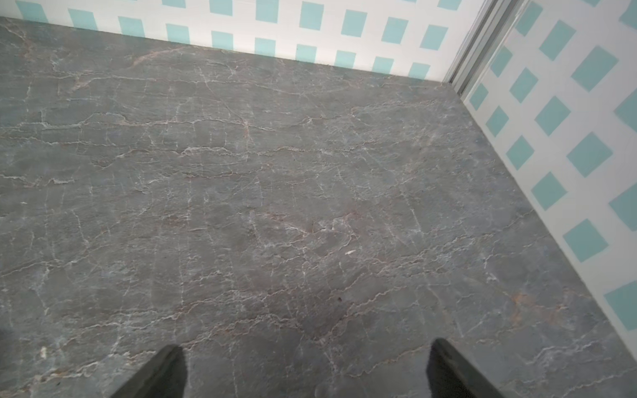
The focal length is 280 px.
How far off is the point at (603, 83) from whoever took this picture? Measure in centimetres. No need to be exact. 30 centimetres
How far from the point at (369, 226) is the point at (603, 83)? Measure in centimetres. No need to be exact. 28 centimetres
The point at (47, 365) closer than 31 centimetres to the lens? yes
